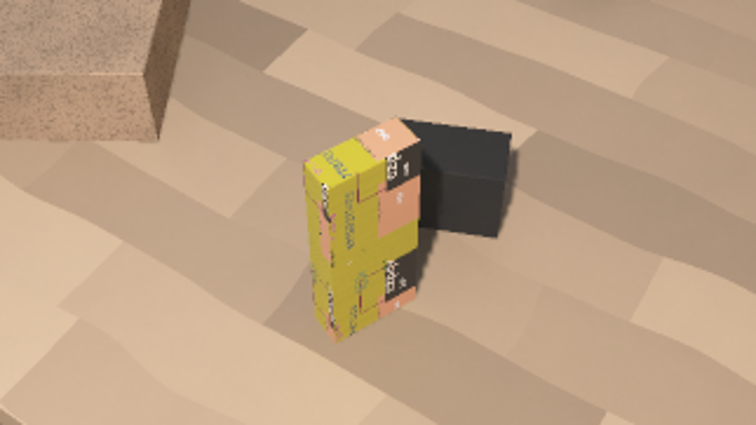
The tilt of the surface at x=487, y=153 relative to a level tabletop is 0°.
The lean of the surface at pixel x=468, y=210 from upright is 0°.
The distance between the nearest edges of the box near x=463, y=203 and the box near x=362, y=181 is 3 centimetres.
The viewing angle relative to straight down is 40°.
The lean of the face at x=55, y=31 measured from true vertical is 90°.
